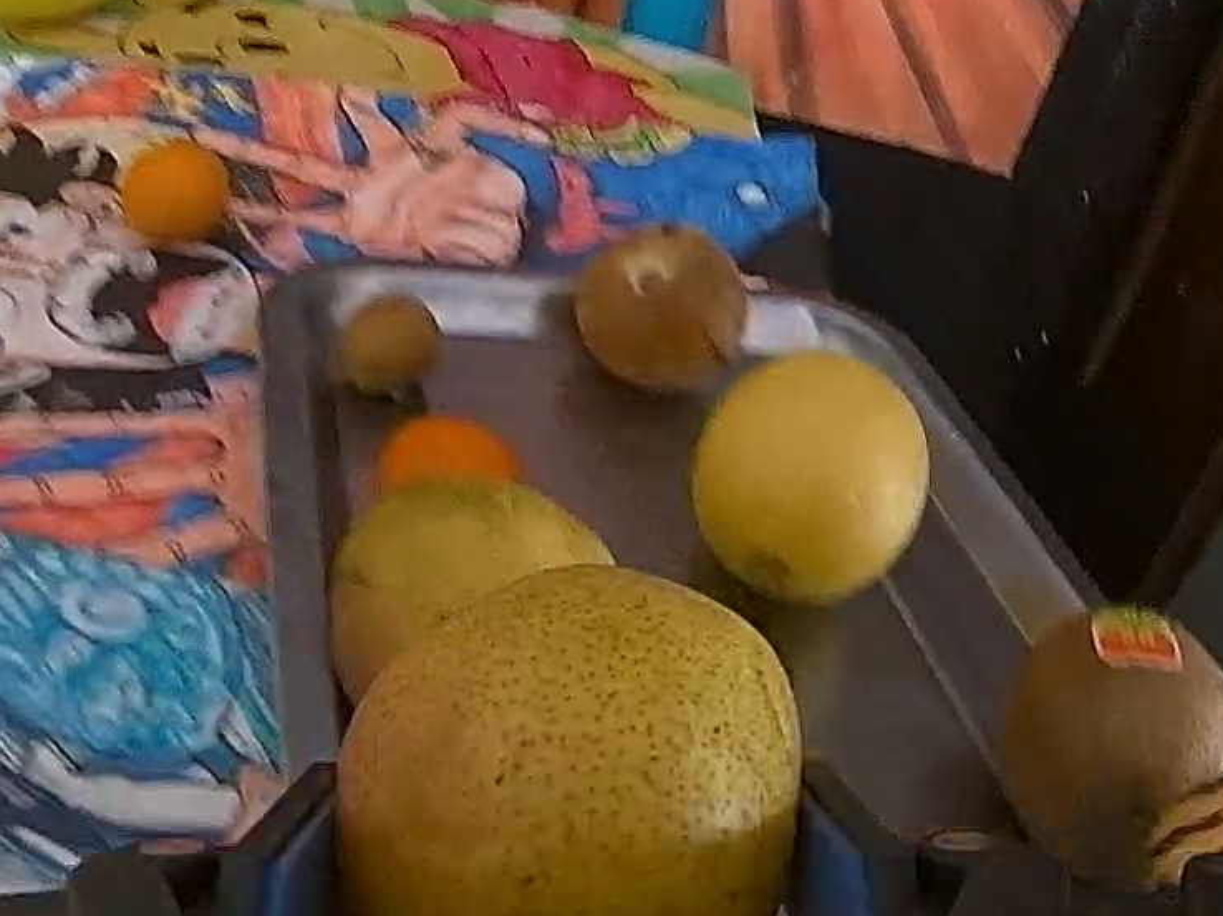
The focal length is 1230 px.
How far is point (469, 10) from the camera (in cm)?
63.7
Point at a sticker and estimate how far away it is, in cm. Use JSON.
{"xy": [1135, 638], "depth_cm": 22.9}
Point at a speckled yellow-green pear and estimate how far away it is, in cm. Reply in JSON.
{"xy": [564, 832], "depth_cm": 11.5}
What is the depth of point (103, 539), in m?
0.254
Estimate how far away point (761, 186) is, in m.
0.447
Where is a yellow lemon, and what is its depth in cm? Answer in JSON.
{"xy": [809, 474], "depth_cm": 26.2}
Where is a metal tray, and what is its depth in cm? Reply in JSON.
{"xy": [903, 668], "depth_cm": 28.0}
